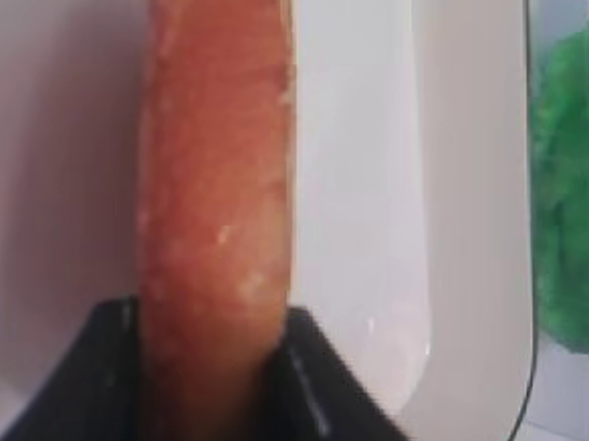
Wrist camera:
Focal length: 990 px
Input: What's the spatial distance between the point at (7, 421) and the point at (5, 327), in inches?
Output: 0.7 in.
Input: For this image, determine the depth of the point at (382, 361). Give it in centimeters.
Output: 25.6 cm.
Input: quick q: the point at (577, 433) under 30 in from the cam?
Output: Yes.
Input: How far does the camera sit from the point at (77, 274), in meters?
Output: 0.174 m.
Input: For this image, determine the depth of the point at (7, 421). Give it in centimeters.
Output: 17.0 cm.
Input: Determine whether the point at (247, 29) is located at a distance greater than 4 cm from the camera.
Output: Yes.
